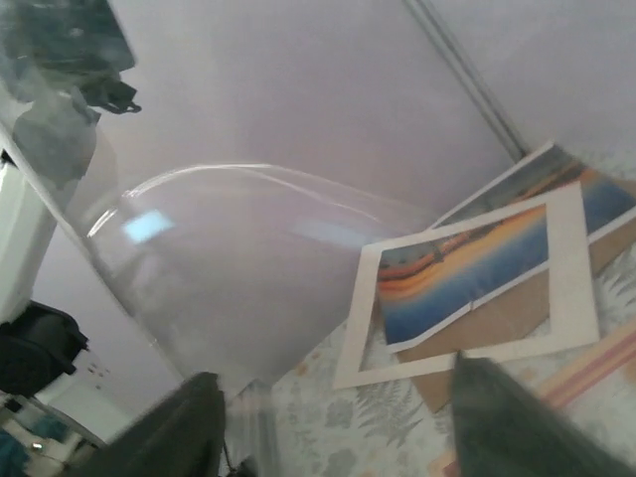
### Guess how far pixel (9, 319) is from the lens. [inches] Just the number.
19

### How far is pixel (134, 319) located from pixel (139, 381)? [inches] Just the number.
6

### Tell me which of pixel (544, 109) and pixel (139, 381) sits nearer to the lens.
pixel (544, 109)

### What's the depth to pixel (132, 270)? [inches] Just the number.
32

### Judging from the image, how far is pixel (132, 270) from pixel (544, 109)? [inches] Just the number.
31

